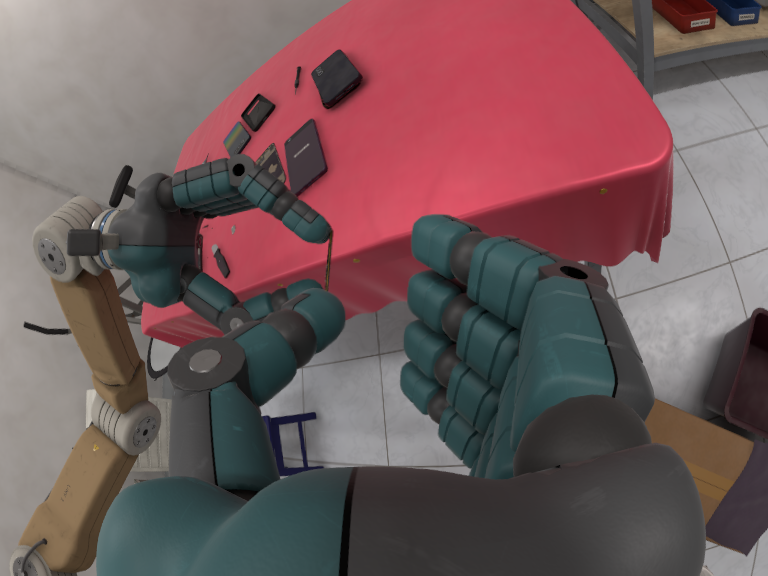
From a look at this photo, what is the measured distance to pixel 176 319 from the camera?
697 mm

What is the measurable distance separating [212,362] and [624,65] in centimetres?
46.1

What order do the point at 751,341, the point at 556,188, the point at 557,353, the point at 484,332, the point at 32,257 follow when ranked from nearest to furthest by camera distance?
the point at 557,353, the point at 484,332, the point at 556,188, the point at 751,341, the point at 32,257

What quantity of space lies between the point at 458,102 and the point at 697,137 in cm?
103.1

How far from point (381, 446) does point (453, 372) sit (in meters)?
1.061

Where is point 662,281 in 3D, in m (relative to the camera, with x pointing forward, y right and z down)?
(0.710, 0.777, -0.018)

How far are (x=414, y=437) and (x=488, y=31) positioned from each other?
1077mm

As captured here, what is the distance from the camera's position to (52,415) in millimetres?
1232

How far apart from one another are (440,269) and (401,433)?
1033 millimetres

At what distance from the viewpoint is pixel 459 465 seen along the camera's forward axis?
0.908 metres

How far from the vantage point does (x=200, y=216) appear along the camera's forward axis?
0.278 metres

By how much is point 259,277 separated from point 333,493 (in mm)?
509

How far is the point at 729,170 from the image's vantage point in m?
0.604

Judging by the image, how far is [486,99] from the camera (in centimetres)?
34.8

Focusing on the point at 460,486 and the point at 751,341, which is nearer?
the point at 460,486

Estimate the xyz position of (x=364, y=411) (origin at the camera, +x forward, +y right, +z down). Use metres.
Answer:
(1.147, -0.070, 0.443)

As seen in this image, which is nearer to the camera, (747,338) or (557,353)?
(557,353)

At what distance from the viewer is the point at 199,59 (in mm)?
1092

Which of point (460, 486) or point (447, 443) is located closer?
point (460, 486)

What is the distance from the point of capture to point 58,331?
113.0cm

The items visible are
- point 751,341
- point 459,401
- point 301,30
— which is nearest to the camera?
point 459,401

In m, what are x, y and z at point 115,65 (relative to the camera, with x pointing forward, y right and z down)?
(0.953, -1.249, -1.035)

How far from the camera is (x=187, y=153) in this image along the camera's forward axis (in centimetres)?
101.7
